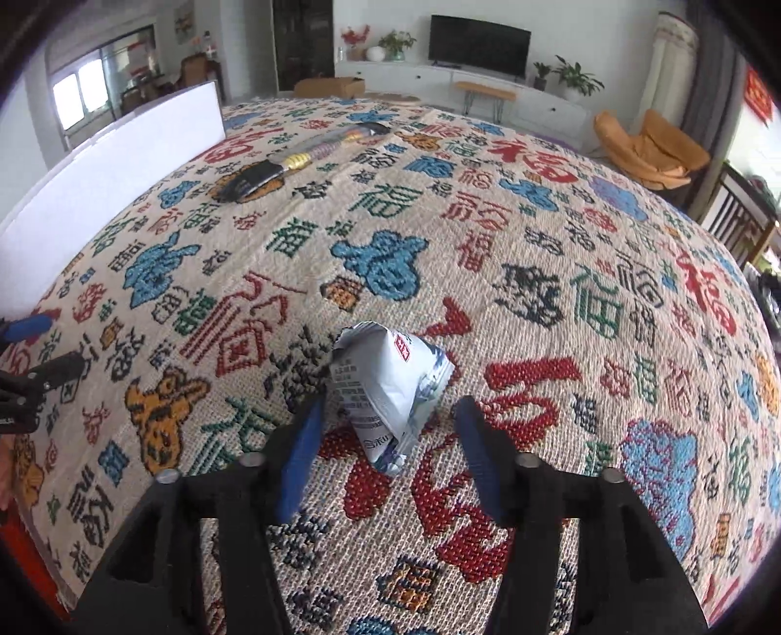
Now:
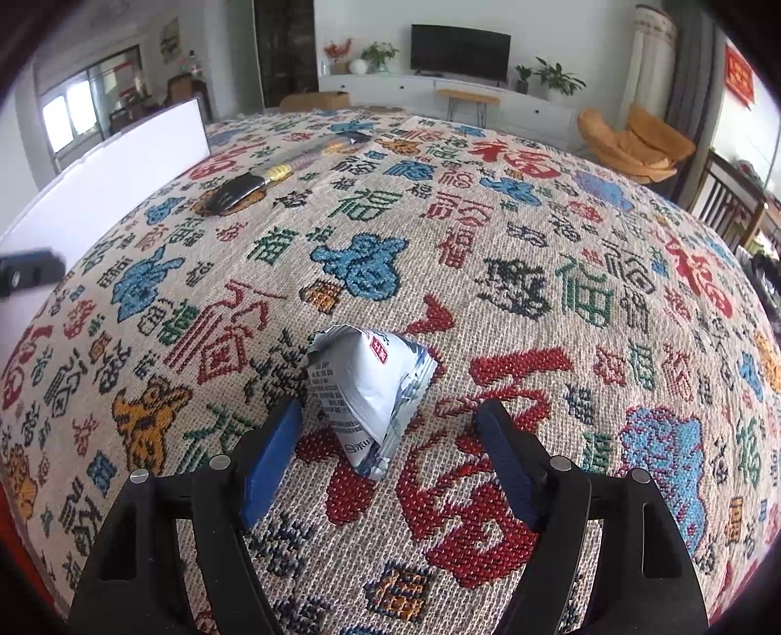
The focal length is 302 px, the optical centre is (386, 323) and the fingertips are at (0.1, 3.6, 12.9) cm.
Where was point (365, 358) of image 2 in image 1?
[390, 355]
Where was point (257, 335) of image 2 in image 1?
[277, 329]
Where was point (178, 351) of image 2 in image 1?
[195, 342]
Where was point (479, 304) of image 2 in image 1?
[496, 310]
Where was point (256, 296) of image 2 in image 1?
[276, 289]
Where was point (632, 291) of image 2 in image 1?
[641, 305]
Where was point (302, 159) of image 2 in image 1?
[321, 149]
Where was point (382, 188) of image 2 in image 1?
[403, 184]
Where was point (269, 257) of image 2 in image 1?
[288, 249]
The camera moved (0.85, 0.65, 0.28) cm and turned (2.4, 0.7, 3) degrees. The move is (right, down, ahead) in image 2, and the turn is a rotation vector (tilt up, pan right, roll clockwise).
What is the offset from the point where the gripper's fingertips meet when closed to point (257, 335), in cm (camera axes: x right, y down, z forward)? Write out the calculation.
Match in image 1: (277, 329)
Lens distortion: too large to triangulate
Depth by eye ≈ 14.4 cm
Right of the camera ≈ -6.6 cm
Down from the camera ≈ 0.6 cm
From the fingertips = (right, down, depth) - fingertips = (-6.6, 0.6, 14.4) - (0.1, 3.6, 12.9) = (-6.7, -3.0, 1.5) cm
Would closing now pinch that exact spot? no
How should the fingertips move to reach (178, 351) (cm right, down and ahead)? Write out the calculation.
Match in image 1: (195, 342)
Lens distortion: large, but it mostly cancels out here
Without the rotation = (195, 342) rotated by (-2.4, -0.7, -3) degrees = (191, 365)
Disparity in y = 365 - 351 = 14 px
Pixels from centre = 365 - 323 = 42 px
Depth = (focal length × move down - pixels from centre × move ahead) / disparity = (302 × 0.65 - 42 × 0.28) / 14 = (196.3 - 11.76) / 14 = 184.54 / 14 = 13.2 cm
Right of the camera ≈ -11.0 cm
Down from the camera ≈ 1.5 cm
From the fingertips = (right, down, depth) - fingertips = (-11.0, 1.5, 13.2) - (0.1, 3.6, 12.9) = (-11.1, -2.1, 0.3) cm
Would closing now pinch that exact spot? no
